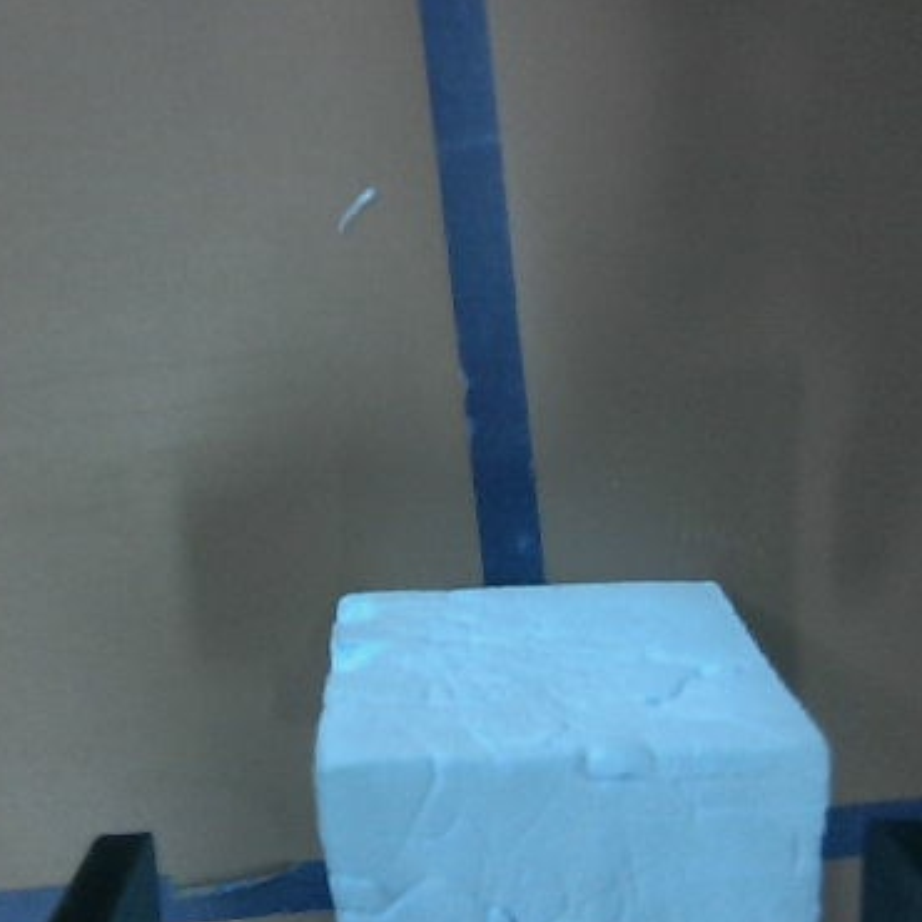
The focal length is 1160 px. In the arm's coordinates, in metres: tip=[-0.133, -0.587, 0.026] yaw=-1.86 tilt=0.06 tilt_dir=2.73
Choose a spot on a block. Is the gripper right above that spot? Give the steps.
Block: pixel (574, 776)
Spot straight below the gripper: (502, 852)
Offset right in the image ≈ 0.007 m
Offset up in the image ≈ 0.023 m
Image right, in the arm's axes = (cos(yaw), sin(yaw)) = (cos(-1.86), sin(-1.86)) = (-0.285, -0.958)
Image up, in the arm's axes = (-sin(yaw), cos(yaw)) = (0.958, -0.285)
Move = offset right * image right + offset up * image up = 0.007 * (-0.285, -0.958) + 0.023 * (0.958, -0.285) = (0.020, -0.013) m
Target = tip + move = (-0.133, -0.587) + (0.020, -0.013) = (-0.113, -0.600) m
Distance to move = sqrt(0.020^2 + (-0.013)^2) = 0.024 m
Lined up (within 0.02 m)? 0.024 >= 0.02, so no
